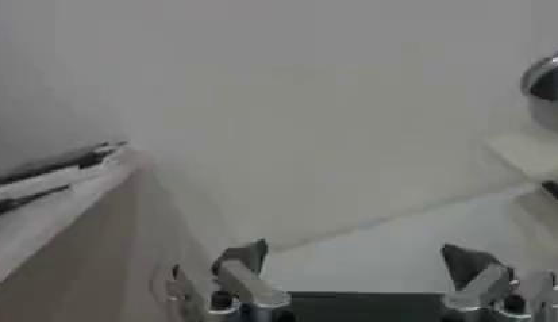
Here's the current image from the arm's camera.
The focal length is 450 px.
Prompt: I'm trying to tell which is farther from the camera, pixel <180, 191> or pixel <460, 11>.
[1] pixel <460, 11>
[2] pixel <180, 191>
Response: [2]

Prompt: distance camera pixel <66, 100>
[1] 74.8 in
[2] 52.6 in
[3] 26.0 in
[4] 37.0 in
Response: [3]

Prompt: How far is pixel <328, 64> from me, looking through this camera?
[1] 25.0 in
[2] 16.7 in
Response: [1]

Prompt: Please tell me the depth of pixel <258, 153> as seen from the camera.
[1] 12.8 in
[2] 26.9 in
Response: [2]

